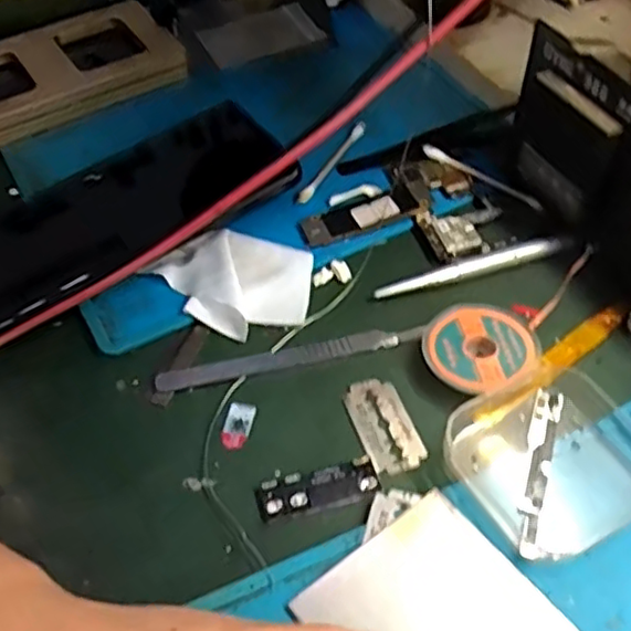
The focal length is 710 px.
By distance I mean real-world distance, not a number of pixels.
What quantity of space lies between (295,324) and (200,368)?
4.7 centimetres

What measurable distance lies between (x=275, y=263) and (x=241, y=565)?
14.3 cm

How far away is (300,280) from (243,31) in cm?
23.5

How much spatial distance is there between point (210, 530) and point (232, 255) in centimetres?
13.3

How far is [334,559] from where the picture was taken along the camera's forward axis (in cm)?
24.0

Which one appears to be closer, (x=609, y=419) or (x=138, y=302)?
(x=609, y=419)

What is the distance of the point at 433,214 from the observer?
0.351m

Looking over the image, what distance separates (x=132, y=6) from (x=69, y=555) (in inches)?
14.02

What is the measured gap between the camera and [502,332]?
0.295 meters

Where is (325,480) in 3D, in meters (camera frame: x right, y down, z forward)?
(0.004, 0.061, 0.261)

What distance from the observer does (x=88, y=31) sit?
45.5 centimetres

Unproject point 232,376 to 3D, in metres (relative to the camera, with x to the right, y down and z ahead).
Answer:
(-0.035, 0.026, 0.295)

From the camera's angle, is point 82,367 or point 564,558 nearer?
point 564,558

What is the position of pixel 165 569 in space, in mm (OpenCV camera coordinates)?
(-52, 87, 238)

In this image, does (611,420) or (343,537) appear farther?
(611,420)

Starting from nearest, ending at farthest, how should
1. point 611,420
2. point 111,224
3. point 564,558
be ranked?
point 564,558
point 611,420
point 111,224

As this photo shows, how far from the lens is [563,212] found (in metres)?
0.319

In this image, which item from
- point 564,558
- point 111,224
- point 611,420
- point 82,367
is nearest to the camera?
point 564,558

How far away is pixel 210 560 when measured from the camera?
24.1 centimetres

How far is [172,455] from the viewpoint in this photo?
0.270 meters

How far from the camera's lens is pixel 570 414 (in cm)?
27.4

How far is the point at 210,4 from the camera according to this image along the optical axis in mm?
490
